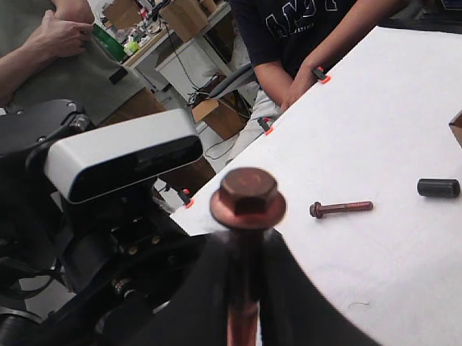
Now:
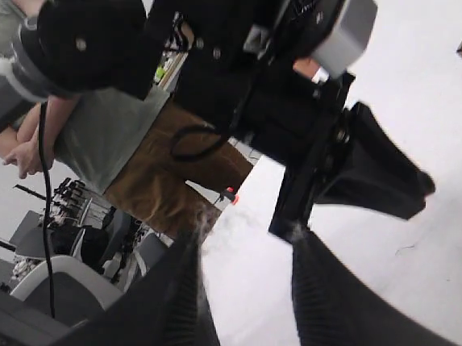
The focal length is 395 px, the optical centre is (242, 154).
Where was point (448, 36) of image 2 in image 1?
[439, 103]
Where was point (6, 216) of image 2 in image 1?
out of view
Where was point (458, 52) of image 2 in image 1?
[450, 124]
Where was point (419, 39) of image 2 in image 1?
[410, 96]
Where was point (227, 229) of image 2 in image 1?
hidden
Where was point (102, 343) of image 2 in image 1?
on the gripper
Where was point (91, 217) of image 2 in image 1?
hidden
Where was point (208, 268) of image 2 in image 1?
hidden
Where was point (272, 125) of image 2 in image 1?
moved
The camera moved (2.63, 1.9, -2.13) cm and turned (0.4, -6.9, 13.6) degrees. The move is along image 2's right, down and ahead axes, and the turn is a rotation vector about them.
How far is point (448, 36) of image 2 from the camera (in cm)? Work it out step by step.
Same point in image 1: (439, 103)
Lens distortion: small
With the camera's turn undone = (439, 103) rotated by (-0.4, 6.9, -13.6) degrees = (483, 49)
Shift in x = 483 - 448 = 35 px
Pixels from centre = 483 - 242 = 241 px
Depth = (focal length * move right - pixels from centre * move ahead) / shift = (395 * 2.63 - 241 * (-2.13)) / 35 = (1038.85 - (-513.33)) / 35 = 1552.18 / 35 = 44.3 cm
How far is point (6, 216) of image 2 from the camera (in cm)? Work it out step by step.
Same point in image 1: out of view, so can't triangulate
Depth by eye: about 302.3 cm
